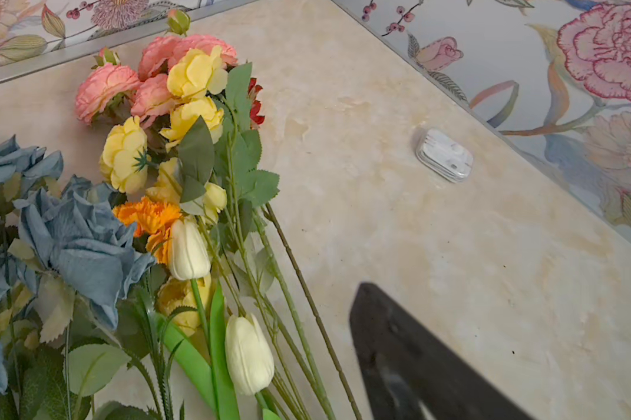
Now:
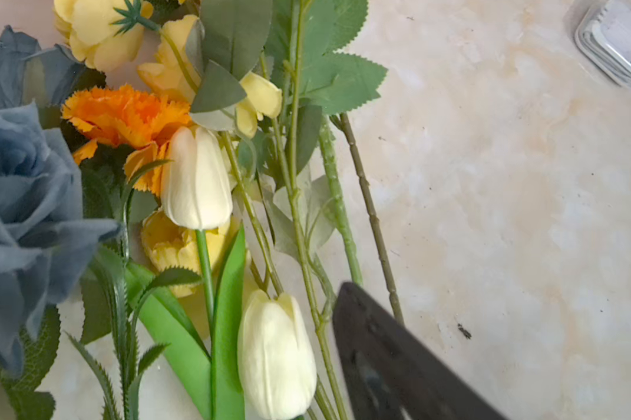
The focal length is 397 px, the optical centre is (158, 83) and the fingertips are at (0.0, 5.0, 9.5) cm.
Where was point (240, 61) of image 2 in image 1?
[202, 176]
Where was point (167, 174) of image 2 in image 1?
[171, 247]
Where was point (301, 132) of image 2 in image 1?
[242, 216]
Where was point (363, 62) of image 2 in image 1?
[267, 173]
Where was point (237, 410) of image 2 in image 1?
[232, 399]
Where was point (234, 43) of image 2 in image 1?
[197, 168]
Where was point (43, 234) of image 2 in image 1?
[127, 245]
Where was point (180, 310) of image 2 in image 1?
[188, 335]
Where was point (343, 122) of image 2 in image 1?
[270, 214]
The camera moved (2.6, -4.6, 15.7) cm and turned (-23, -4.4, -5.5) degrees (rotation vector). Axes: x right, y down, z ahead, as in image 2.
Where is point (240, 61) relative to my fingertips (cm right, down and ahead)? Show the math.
Match in image 1: (202, 176)
Lens distortion: small, but non-square pixels can throw off triangulation
Depth by eye ~ 15.9 cm
Right of the camera = (x - centre x) * depth / focal length = (240 - 158) * 15.9 / 397 = 3.3 cm
Down from the camera = (y - centre y) * depth / focal length = (61 - 83) * 15.9 / 397 = -0.9 cm
From the fingertips = (right, down, depth) - fingertips = (3.3, -0.9, 15.9) - (0.0, 5.0, 9.5) = (3.3, -5.9, 6.4) cm
Would the fingertips close on that exact spot? no
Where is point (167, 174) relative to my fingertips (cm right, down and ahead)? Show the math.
Match in image 1: (171, 247)
Lens distortion: small, but non-square pixels can throw off triangulation
Depth by eye ~ 17.5 cm
Right of the camera ~ 0.4 cm
Down from the camera ~ 3.7 cm
From the fingertips = (right, down, depth) - fingertips = (0.4, 3.7, 17.5) - (0.0, 5.0, 9.5) = (0.4, -1.3, 8.0) cm
Would the fingertips close on that exact spot? no
